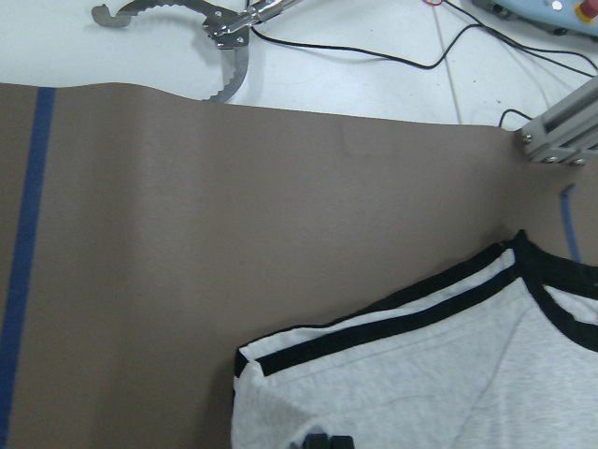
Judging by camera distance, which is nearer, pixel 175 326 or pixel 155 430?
pixel 155 430

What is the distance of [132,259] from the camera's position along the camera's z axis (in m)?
0.255

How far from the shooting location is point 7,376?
21.8 centimetres

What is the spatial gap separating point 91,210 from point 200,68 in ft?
0.768

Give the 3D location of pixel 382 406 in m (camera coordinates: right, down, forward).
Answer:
(0.051, 0.110, 0.267)

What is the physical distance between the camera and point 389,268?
30.4 cm

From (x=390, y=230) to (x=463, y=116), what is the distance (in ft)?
0.928

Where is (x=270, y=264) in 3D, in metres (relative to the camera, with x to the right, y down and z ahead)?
(-0.019, 0.024, 0.279)

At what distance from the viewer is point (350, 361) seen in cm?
26.8

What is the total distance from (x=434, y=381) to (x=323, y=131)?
0.625ft

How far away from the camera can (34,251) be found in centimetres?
24.1

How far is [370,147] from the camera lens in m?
0.334

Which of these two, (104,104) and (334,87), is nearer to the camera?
(104,104)

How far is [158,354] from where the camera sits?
24.2 cm

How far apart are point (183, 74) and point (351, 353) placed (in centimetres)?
31.5

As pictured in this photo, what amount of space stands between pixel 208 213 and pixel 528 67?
0.527 meters

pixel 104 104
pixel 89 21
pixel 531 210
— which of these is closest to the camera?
pixel 104 104

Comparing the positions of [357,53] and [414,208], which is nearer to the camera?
[414,208]

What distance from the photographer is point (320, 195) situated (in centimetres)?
30.7

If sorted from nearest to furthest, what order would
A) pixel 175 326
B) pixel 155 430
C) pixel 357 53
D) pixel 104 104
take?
pixel 155 430, pixel 175 326, pixel 104 104, pixel 357 53

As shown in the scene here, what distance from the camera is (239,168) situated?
29.5 centimetres

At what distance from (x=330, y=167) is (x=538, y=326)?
194mm

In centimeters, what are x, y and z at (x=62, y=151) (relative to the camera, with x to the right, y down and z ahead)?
(-14.5, -4.6, 26.4)
